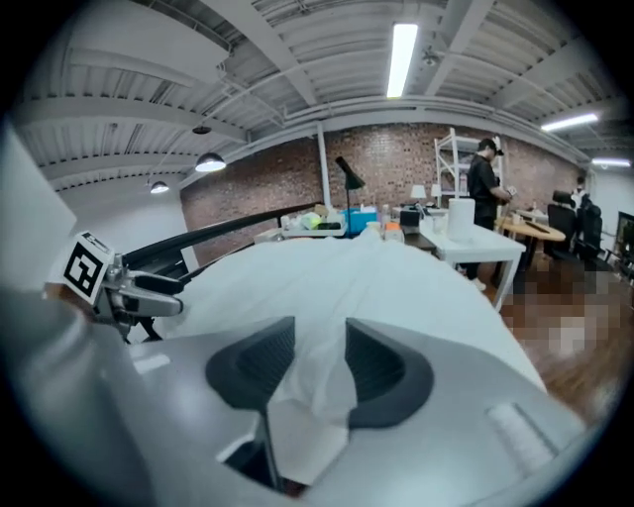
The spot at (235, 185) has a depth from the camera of 347.0 centimetres.
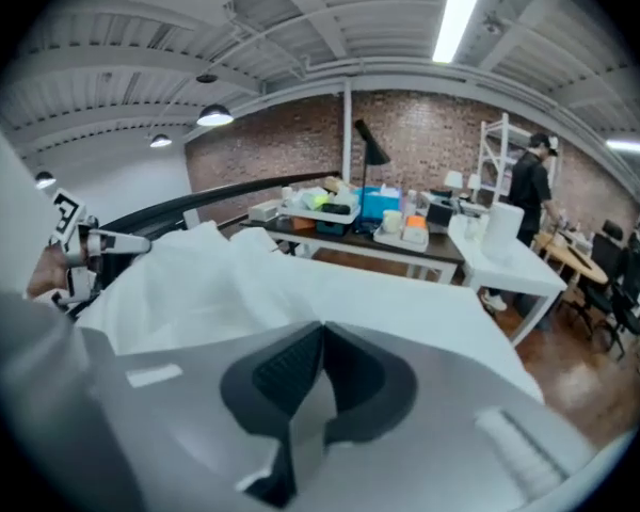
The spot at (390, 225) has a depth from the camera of 69.1 centimetres.
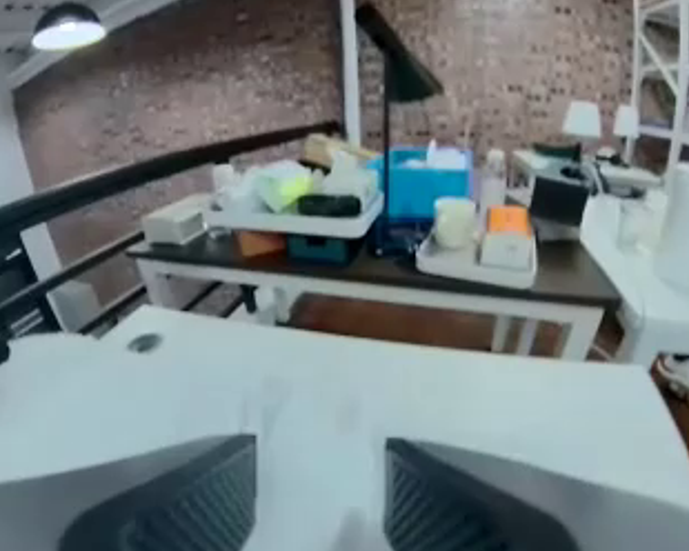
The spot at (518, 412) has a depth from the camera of 33.1 centimetres.
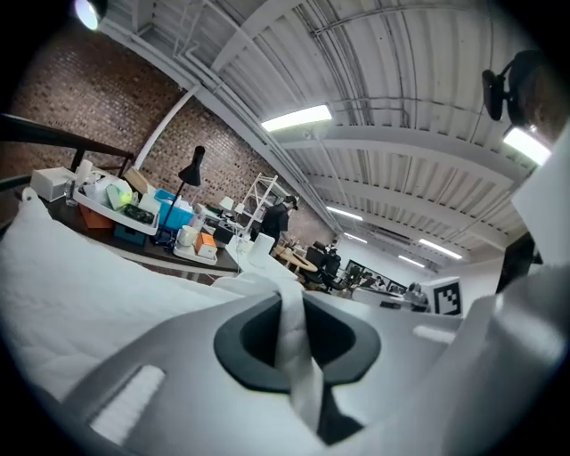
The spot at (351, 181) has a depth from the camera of 317.9 centimetres.
